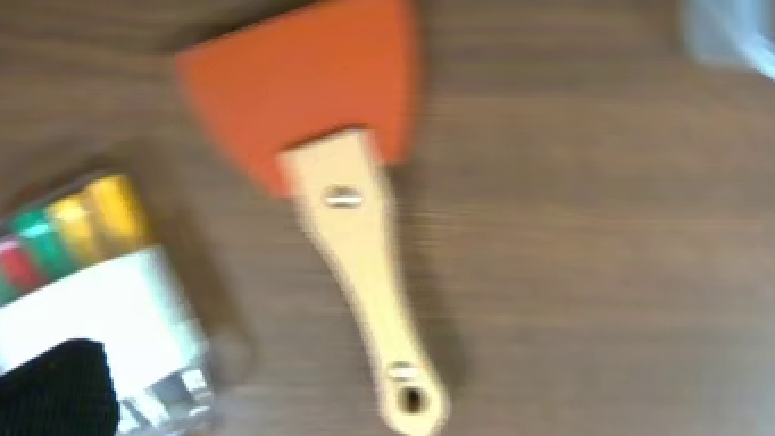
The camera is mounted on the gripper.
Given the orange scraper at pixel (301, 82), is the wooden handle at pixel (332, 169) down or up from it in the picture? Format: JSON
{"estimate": "down"}
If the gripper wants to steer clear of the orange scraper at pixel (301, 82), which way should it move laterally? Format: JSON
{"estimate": "right"}
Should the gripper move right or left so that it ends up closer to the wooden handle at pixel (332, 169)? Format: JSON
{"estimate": "left"}
